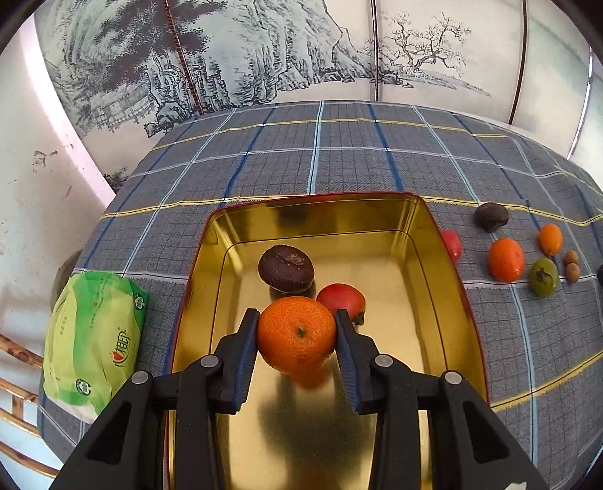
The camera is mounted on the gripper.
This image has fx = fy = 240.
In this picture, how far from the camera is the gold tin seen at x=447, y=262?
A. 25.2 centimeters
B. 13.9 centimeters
B
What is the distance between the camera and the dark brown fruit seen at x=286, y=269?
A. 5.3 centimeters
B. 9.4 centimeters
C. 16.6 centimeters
C
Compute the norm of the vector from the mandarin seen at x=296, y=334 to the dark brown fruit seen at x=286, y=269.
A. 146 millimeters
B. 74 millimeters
B
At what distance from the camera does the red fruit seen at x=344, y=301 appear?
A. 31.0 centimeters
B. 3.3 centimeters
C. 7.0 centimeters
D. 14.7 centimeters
D
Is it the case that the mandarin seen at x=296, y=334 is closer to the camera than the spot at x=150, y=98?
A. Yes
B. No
A
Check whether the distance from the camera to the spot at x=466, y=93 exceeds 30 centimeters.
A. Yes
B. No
A
